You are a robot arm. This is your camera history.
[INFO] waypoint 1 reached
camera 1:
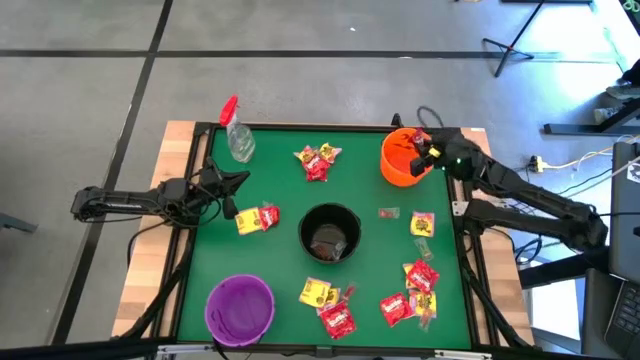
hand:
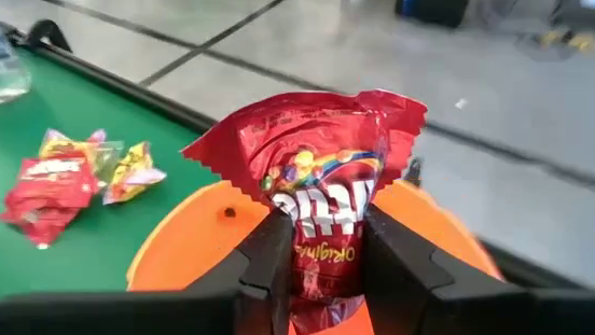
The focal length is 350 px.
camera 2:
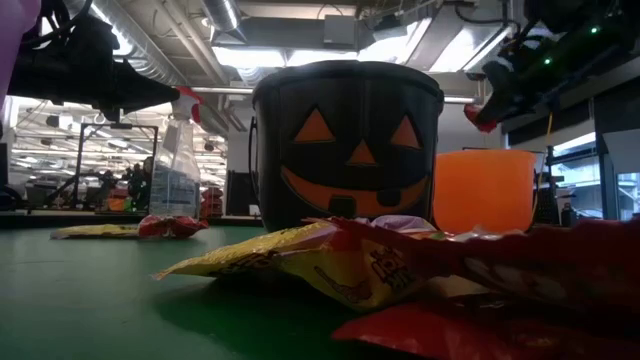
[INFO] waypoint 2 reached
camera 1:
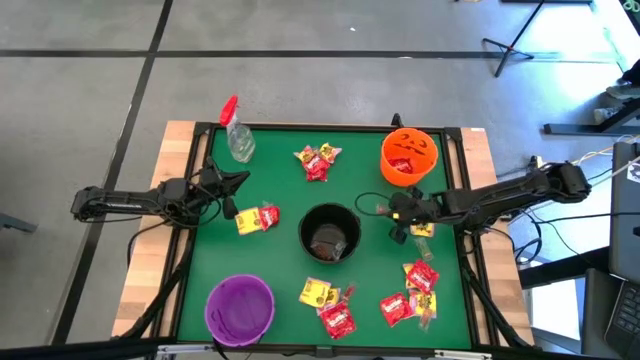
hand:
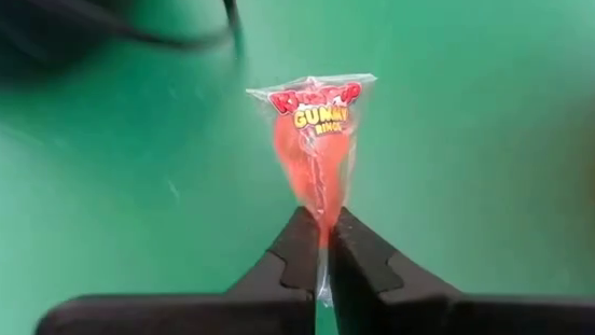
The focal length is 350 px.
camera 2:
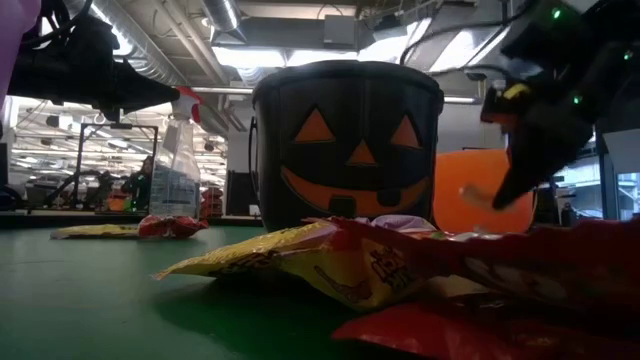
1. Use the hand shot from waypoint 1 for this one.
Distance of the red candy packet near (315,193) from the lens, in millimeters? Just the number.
95
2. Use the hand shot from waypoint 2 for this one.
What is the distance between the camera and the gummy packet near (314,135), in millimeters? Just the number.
99
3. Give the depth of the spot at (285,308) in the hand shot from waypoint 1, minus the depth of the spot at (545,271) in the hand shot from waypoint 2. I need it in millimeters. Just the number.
-65
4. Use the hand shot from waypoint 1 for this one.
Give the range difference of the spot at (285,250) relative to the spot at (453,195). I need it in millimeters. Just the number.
-1355
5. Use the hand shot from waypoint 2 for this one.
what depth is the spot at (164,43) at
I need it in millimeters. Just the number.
181
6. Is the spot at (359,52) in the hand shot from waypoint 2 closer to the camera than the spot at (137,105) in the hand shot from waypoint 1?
Yes.
